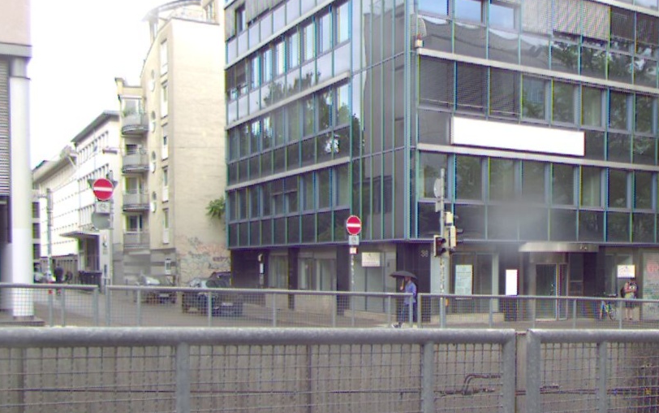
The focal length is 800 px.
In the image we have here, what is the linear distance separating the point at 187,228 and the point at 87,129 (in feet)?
104

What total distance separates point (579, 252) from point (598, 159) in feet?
11.9

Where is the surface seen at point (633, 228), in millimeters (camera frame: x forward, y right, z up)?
(32685, 12639, -898)

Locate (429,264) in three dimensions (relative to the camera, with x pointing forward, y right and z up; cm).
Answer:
(2858, 363, -203)

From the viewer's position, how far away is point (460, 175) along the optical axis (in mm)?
32621

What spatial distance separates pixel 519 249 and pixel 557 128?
466cm

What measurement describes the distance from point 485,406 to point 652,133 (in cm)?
2403

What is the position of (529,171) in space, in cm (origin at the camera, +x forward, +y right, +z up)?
(3676, 922, 153)

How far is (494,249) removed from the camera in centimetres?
2980

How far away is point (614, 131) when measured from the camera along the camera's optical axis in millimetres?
32570

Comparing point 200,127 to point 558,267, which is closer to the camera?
point 558,267

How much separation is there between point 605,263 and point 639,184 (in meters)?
4.12

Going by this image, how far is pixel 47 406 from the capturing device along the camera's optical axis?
998 centimetres

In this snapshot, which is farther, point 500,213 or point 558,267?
point 558,267

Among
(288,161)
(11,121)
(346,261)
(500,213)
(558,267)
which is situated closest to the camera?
(11,121)

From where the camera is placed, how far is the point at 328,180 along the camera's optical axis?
106 feet

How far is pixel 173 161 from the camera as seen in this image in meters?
54.0

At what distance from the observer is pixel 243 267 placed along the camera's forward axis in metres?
43.3

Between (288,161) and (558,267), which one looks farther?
(288,161)

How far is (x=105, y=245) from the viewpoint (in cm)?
7343

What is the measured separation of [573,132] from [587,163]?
6.98 ft

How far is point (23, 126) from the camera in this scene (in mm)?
21499

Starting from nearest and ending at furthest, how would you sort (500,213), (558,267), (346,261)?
(346,261) < (500,213) < (558,267)
